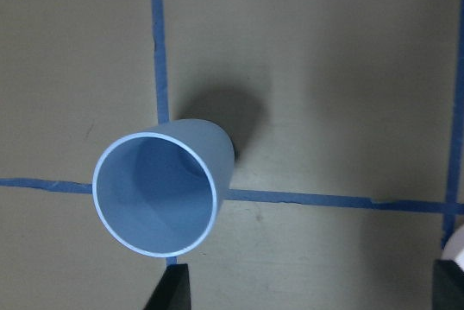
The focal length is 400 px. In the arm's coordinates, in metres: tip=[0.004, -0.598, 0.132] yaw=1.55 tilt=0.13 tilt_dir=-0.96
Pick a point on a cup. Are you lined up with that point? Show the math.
Cup: pixel (159, 192)
Going straight down, the gripper lands at: (315, 166)
Gap right in the picture ~ -0.102 m
Gap up in the picture ~ -0.003 m
Picture right, in the arm's axes = (cos(yaw), sin(yaw)) = (cos(1.55), sin(1.55)) = (0.021, 1.000)
Picture up, in the arm's axes = (-sin(yaw), cos(yaw)) = (-1.000, 0.021)
Move = gap right * picture right + gap up * picture up = -0.102 * (0.021, 1.000) + (-0.003) * (-1.000, 0.021) = (0.001, -0.102) m
Goal = tip + move = (0.004, -0.598) + (0.001, -0.102) = (0.005, -0.700) m
Distance to move = sqrt(0.001**2 + (-0.102)**2) = 0.102 m
Lined up (within 0.02 m)? 0.102 >= 0.02, so no
